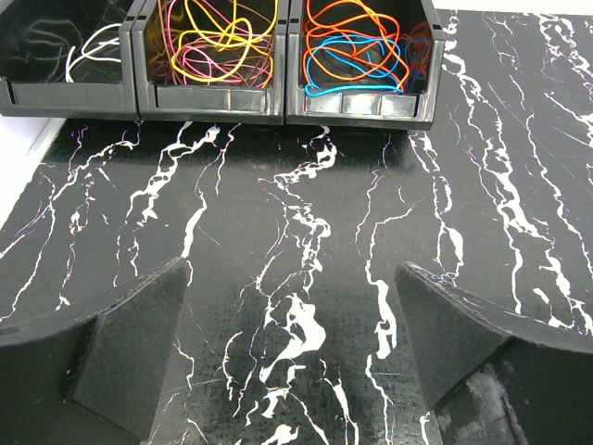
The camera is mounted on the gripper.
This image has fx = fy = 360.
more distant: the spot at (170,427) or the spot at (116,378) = the spot at (170,427)
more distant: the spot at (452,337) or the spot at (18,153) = the spot at (18,153)
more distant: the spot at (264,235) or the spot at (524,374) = the spot at (264,235)
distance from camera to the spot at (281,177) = 300 millimetres
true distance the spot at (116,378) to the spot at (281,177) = 223 millimetres
